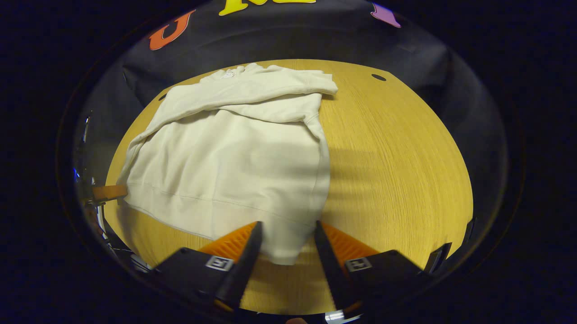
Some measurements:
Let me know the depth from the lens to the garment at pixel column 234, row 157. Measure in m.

0.173 meters

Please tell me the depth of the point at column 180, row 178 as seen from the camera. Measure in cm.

15.5 centimeters

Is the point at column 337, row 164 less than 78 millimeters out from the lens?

nope

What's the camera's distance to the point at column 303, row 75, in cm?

26.1 centimeters

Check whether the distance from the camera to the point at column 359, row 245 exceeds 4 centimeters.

yep

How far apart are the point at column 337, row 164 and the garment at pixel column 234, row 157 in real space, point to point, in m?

0.130 meters

